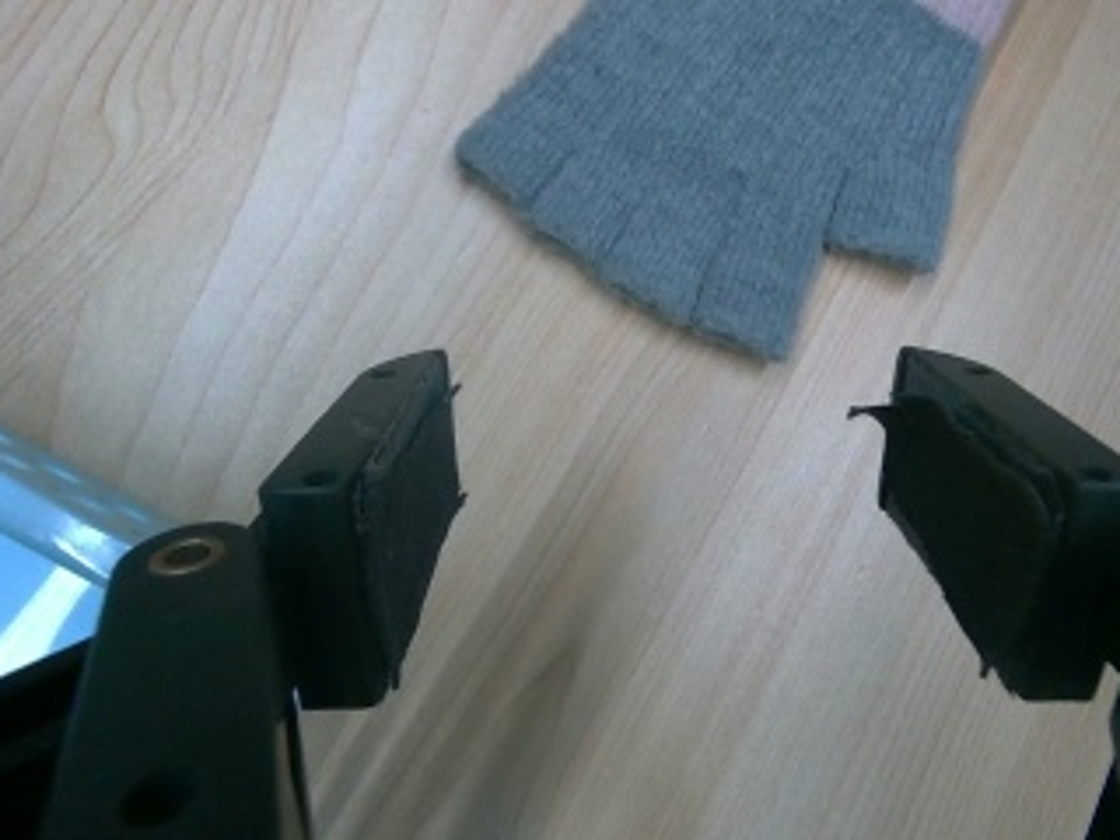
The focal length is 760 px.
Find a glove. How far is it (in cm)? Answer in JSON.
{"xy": [722, 134], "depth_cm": 19.4}
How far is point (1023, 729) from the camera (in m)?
0.178
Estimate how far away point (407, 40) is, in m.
0.191
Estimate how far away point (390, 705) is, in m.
0.161
